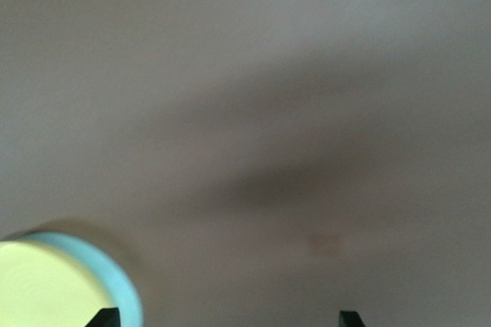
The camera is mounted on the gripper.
claw tip to the yellow plate at column 30, row 302 distance: 34.8 cm.
the green plate at column 114, row 272 left or right of hand: Left.
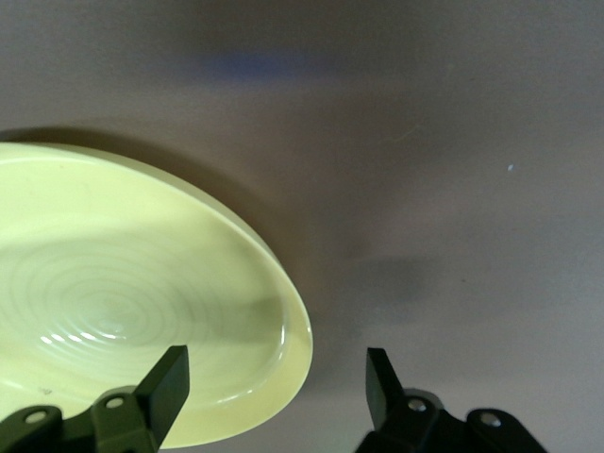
claw tip to the yellow plate at column 132, row 293 distance: 7.2 cm.
